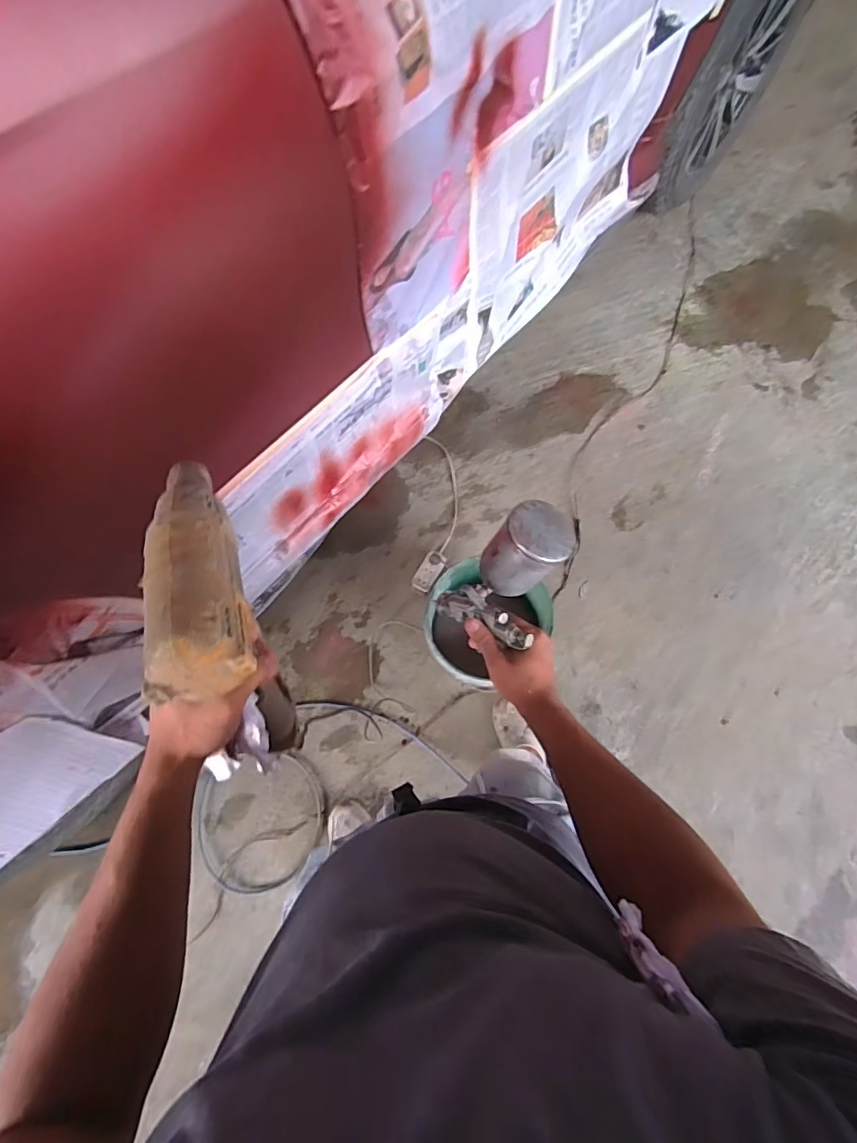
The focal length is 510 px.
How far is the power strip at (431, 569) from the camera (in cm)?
152.5
